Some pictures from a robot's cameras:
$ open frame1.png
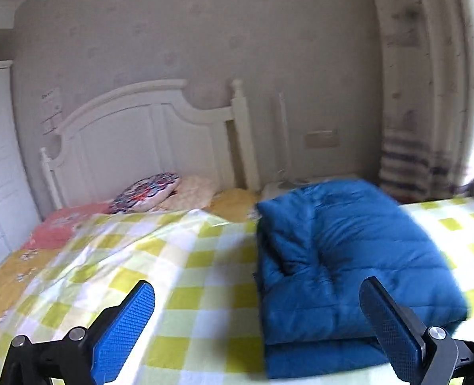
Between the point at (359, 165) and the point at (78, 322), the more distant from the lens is the point at (359, 165).
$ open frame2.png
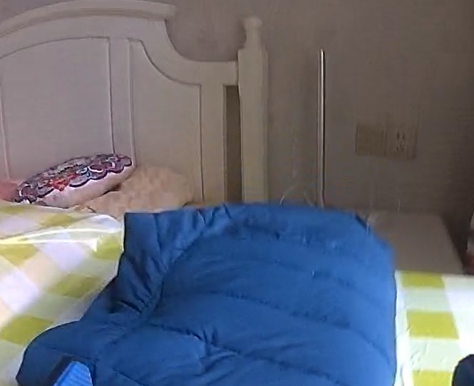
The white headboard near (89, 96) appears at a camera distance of one hundred forty-four centimetres.
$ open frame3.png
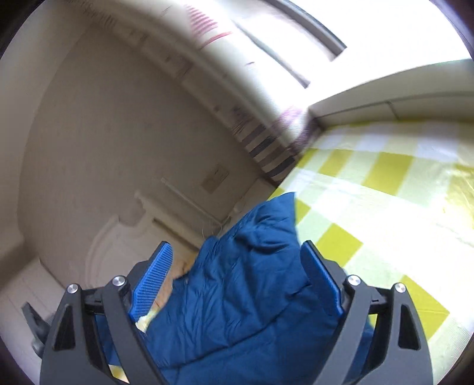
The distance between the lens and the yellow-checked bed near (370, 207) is sixteen centimetres.
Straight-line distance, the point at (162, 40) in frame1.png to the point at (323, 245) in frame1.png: one hundred thirty-three centimetres.
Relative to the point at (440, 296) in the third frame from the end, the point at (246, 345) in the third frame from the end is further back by ten centimetres.
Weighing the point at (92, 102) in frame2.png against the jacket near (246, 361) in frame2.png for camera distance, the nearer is the jacket near (246, 361) in frame2.png.
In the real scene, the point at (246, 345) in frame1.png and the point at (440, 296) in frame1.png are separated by twenty-five centimetres, point to point.
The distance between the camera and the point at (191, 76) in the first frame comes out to one hundred eighteen centimetres.
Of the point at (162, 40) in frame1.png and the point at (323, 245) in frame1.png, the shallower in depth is the point at (323, 245) in frame1.png.
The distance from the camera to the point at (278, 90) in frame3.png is thirty-four centimetres.
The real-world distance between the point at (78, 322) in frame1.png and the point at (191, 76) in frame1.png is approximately one hundred twenty centimetres.
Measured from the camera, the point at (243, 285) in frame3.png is twenty centimetres away.
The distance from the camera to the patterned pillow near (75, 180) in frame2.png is one hundred seventeen centimetres.
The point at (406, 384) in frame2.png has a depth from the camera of thirty-six centimetres.
